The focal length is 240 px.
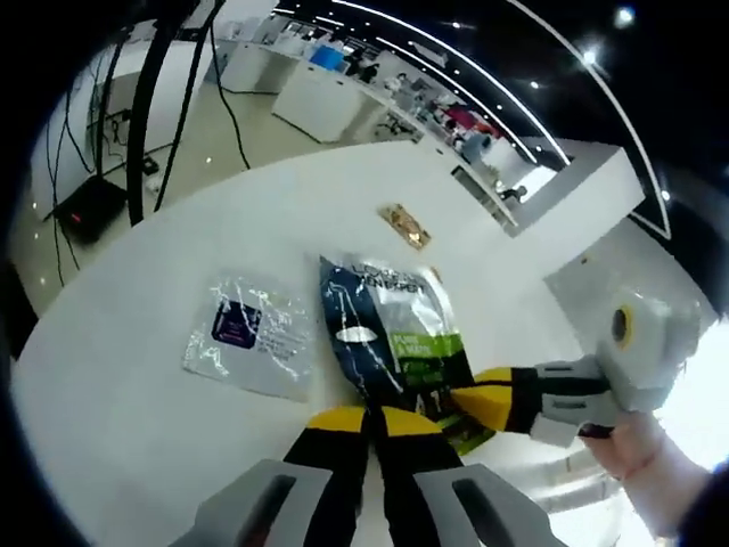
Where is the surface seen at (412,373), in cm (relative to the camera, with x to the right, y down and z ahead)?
(2.2, 4.5, 13.6)

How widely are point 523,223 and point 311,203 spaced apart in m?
2.659

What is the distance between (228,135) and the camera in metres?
1.317

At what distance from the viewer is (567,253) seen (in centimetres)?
199.7

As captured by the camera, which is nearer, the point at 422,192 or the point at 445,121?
the point at 422,192

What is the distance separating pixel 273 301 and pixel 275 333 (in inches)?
0.75

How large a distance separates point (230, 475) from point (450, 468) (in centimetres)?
8.5

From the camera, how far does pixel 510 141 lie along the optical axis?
3.650 meters

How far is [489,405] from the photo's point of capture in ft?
0.422

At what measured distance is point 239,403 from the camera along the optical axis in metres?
0.086

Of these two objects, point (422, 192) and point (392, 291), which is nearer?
point (392, 291)

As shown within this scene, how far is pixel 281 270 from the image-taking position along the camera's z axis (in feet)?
0.454

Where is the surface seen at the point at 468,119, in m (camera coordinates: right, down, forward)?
(1.713, -3.258, 3.307)

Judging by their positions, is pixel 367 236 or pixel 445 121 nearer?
pixel 367 236

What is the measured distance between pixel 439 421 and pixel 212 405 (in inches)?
5.01

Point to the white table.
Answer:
(137, 422)

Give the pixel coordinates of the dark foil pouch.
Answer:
[387, 331]

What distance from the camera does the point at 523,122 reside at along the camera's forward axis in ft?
10.721

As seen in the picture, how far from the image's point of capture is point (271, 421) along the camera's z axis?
3.55 inches
